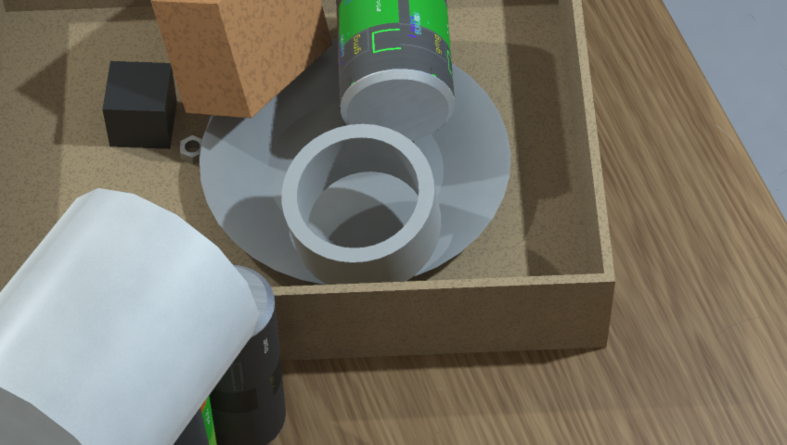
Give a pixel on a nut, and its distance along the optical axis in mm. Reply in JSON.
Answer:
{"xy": [188, 145], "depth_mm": 1449}

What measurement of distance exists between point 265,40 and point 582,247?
0.24 m

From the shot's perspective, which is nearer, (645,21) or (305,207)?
(305,207)

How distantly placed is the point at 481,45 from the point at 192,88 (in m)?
0.21

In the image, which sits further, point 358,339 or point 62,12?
point 62,12

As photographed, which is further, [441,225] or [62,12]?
[62,12]

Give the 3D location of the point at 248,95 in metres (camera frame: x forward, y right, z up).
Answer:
(1.393, -0.093, 0.081)

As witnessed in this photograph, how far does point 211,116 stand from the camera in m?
1.47

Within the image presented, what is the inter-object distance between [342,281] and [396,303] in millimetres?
51

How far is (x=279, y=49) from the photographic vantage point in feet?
4.65

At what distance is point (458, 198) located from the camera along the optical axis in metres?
1.41

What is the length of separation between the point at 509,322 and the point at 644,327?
0.10 meters

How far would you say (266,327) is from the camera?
1.22 m

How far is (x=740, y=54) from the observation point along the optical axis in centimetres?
236.4

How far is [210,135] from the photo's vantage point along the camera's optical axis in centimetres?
143.5

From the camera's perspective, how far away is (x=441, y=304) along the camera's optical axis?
51.76 inches

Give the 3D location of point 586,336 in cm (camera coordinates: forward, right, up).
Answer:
(135.1, 12.0, -7.1)

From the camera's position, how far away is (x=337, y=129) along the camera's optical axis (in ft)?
4.46
